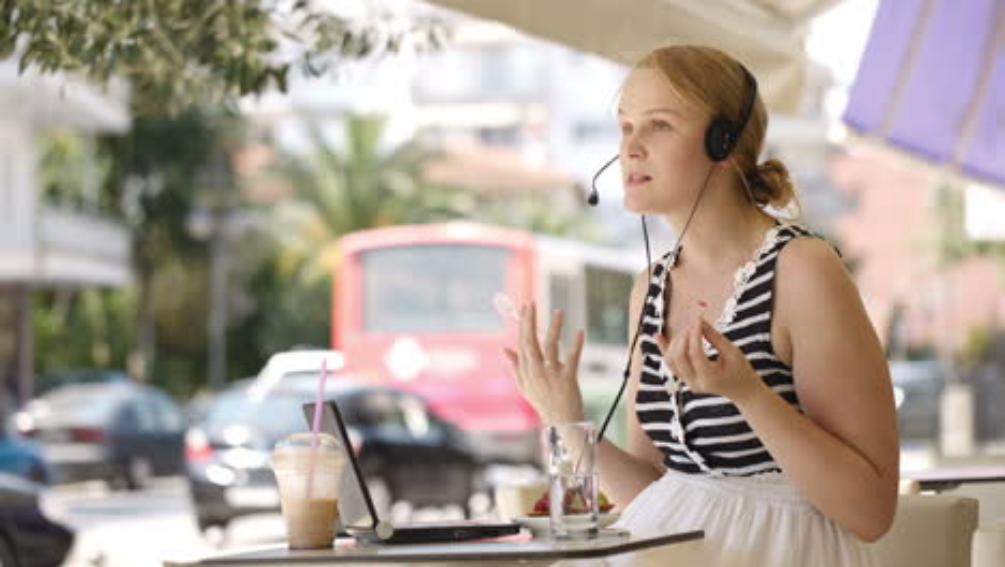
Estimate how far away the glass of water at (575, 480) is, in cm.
326.6
